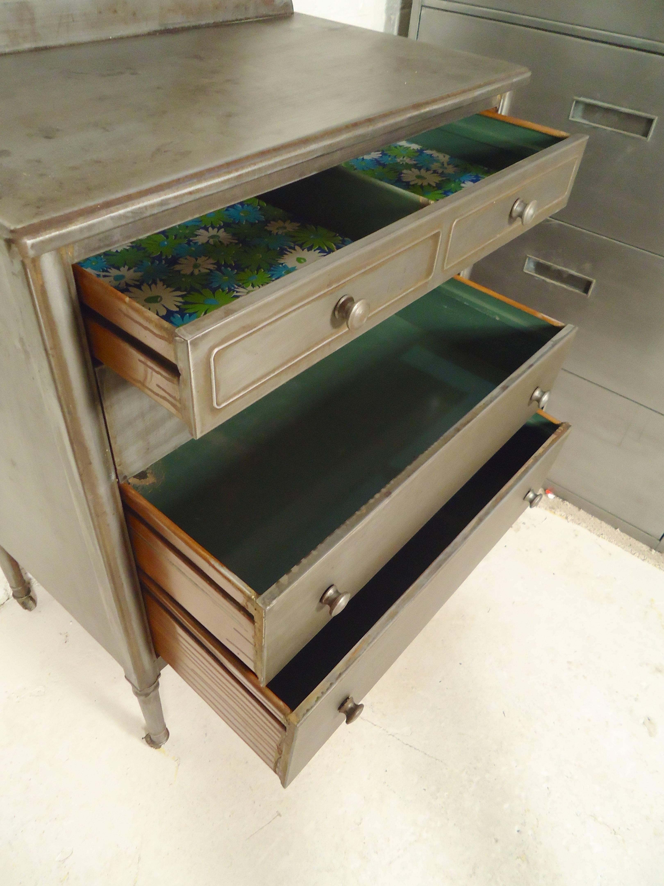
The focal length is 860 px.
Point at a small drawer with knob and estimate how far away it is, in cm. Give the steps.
Pixel: (314, 260)
Edge pixels: (95, 356), (583, 140)
Apparent size = sqrt((583 - 95)^2 + (356 - 140)^2) = 534 px
Actual size: about 69.6 cm
Depth = focal length * actual size / apparent size = 860 * 69.6 / 534 = 112.1 cm
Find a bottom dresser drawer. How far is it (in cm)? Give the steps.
Pixel: (361, 622)
Edge pixels: (223, 718), (566, 434)
Apparent size = sqrt((566 - 223)^2 + (718 - 434)^2) = 445 px
Actual size: about 69.5 cm
Depth = focal length * actual size / apparent size = 860 * 69.5 / 445 = 134.3 cm
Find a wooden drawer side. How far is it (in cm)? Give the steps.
Pixel: (214, 684)
Edge pixels: (143, 585), (280, 755)
Apparent size = sqrt((280 - 143)^2 + (755 - 585)^2) = 218 px
Actual size: about 32.3 cm
Depth = focal length * actual size / apparent size = 860 * 32.3 / 218 = 127.4 cm
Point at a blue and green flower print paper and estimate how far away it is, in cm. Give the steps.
Pixel: (212, 259)
Edge pixels: (82, 267), (345, 237)
Apparent size = sqrt((345 - 82)^2 + (267 - 237)^2) = 265 px
Actual size: about 35.0 cm
Depth = focal length * actual size / apparent size = 860 * 35.0 / 265 = 113.6 cm
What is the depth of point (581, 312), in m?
1.890
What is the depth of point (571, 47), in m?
1.634
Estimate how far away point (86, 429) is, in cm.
103.7
